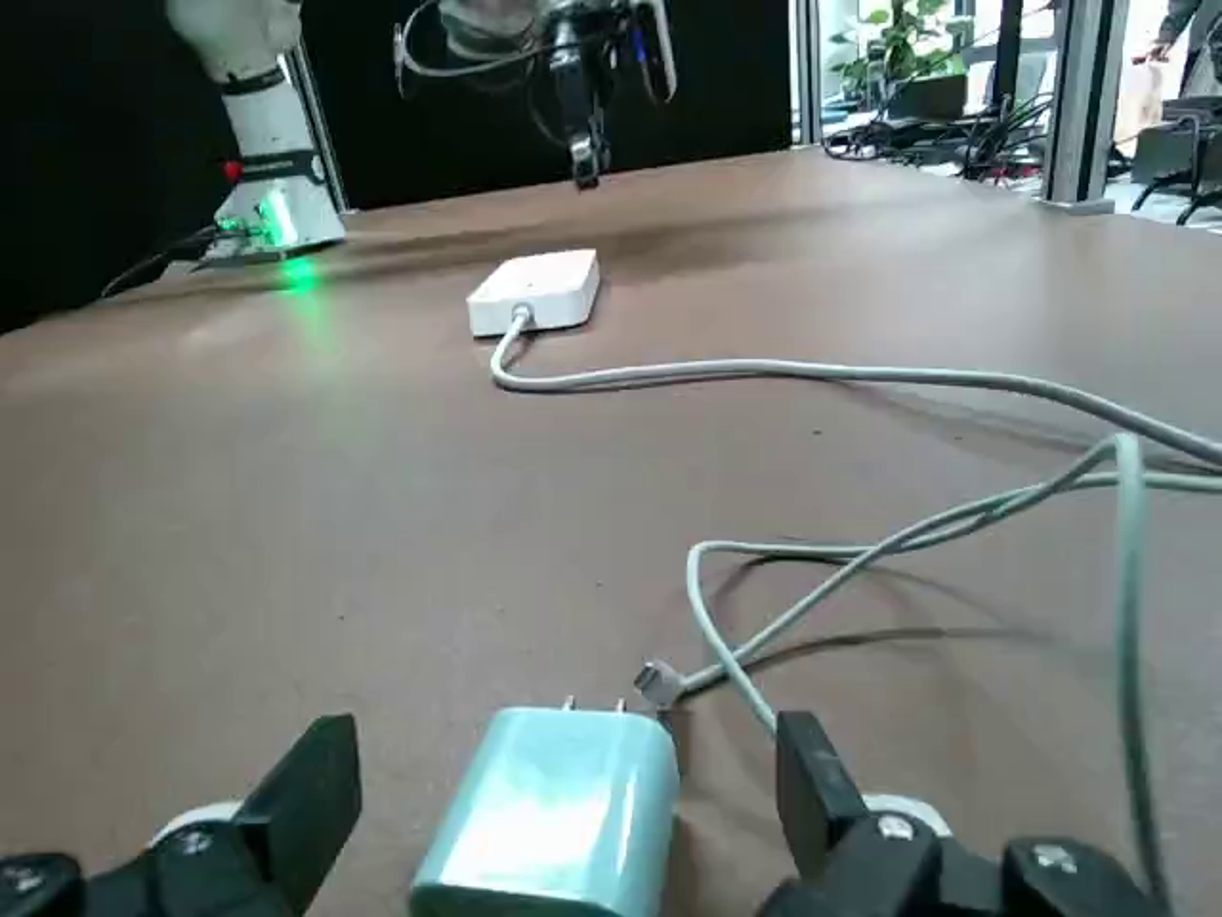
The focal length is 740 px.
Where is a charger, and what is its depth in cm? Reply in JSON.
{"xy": [556, 812], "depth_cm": 13.6}
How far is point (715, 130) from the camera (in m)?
1.656
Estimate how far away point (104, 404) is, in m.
0.528
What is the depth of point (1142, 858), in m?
0.139
